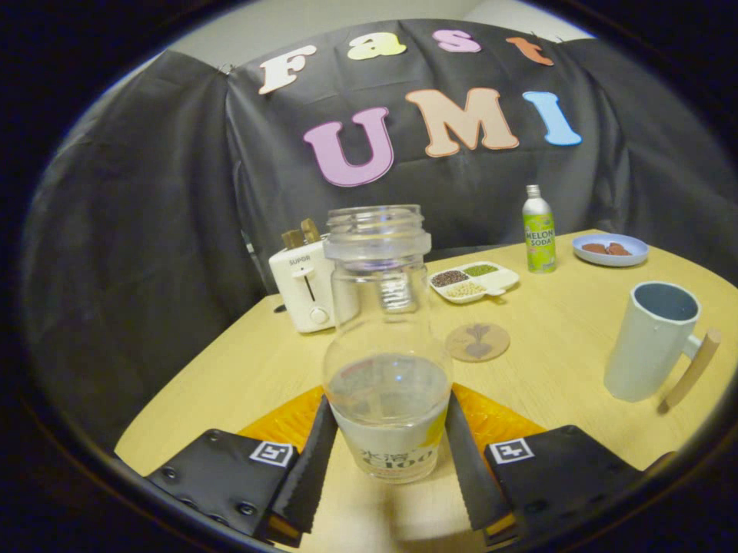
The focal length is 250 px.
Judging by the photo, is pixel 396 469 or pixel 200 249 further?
pixel 200 249

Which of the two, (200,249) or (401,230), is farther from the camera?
(200,249)

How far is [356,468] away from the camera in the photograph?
157 millimetres

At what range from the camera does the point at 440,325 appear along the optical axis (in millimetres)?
357

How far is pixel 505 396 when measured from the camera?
19.0 centimetres

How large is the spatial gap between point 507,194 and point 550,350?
0.66m

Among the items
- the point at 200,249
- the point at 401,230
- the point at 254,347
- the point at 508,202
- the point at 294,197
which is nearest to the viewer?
the point at 401,230

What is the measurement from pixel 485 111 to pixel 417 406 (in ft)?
3.06

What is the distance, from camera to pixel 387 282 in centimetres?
8.8

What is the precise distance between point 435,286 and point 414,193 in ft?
1.38

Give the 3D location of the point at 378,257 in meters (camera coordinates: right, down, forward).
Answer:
(0.003, -0.007, 0.084)

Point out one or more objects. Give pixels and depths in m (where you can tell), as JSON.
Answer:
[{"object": "coaster", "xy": [477, 340], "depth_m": 0.287}, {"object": "table", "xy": [573, 346], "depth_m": 0.211}, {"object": "cup", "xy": [653, 340]}, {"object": "bottle", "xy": [387, 346], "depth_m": 0.094}, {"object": "plate", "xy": [610, 249], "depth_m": 0.362}, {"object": "toaster", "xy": [304, 293], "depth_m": 0.416}]

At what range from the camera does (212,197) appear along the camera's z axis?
65.7cm

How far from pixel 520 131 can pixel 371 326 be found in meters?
0.92

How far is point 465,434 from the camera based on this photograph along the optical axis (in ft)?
0.26

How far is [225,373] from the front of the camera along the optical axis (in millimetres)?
371

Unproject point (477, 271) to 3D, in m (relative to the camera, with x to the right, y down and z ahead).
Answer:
(0.222, -0.013, 0.487)

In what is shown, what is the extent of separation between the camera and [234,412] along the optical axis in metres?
0.27
